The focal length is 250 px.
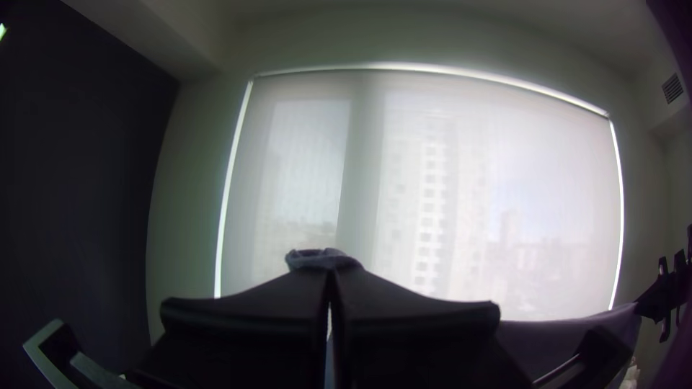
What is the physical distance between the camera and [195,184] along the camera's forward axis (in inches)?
42.01

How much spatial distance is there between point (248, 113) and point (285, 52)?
0.347m

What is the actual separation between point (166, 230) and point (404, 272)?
45.12 inches

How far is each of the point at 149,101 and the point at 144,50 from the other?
0.997 ft

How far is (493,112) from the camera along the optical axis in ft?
2.590

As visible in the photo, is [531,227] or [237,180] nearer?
[531,227]

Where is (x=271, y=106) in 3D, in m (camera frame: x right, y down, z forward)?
(-0.253, -0.411, 1.025)

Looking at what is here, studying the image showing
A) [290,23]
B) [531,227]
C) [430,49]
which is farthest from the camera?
[290,23]

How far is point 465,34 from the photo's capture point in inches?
32.46

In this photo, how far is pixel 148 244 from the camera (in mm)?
1119

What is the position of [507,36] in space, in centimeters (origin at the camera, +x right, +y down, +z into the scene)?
(86.3, -78.9, 76.8)

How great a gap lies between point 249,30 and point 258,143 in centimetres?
74.5

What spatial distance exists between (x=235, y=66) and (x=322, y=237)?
0.977 meters

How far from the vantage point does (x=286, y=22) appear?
1.063m

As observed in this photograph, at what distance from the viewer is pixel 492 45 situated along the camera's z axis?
0.787 metres

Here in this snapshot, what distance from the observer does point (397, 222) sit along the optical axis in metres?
0.842

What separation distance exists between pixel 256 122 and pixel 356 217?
60.1cm

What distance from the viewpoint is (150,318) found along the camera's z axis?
107.4 cm

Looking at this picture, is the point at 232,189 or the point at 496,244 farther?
the point at 232,189

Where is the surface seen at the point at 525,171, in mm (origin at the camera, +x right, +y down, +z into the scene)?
(759, -109, 732)

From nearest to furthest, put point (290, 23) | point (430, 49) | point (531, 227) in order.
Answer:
1. point (531, 227)
2. point (430, 49)
3. point (290, 23)

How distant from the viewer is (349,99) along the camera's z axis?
94.1 centimetres

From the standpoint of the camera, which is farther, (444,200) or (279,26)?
(279,26)
